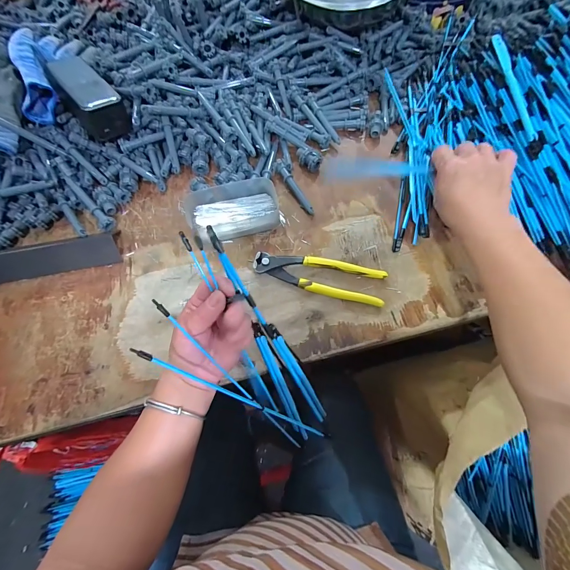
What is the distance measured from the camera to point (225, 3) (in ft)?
1.736

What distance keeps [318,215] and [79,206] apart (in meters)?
0.339

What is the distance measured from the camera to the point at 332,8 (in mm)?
482

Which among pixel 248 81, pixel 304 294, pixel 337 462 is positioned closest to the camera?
pixel 304 294

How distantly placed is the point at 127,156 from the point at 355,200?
0.337 meters

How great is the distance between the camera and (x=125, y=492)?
10.74 inches

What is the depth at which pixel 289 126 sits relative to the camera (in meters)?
0.458

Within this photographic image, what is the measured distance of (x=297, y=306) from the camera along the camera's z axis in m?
0.373

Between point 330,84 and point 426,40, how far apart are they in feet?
0.608

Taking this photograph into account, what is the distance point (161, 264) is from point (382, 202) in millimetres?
319

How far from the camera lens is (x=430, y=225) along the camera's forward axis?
417 mm

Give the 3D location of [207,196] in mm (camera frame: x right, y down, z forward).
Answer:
(-106, -121, 412)

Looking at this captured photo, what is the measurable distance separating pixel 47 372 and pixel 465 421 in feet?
1.586

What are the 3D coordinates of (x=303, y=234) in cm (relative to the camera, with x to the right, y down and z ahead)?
(2.6, -6.9, 41.1)

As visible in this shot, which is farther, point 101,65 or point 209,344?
point 101,65

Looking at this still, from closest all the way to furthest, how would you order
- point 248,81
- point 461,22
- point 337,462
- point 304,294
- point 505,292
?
1. point 505,292
2. point 304,294
3. point 337,462
4. point 248,81
5. point 461,22

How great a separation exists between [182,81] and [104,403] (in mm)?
475

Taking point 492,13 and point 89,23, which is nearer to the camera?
point 89,23

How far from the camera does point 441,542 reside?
0.312 meters

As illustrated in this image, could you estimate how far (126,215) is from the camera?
42.7cm

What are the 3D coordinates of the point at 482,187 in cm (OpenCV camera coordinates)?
(20.8, -10.3, 31.9)

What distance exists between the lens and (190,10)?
535 millimetres
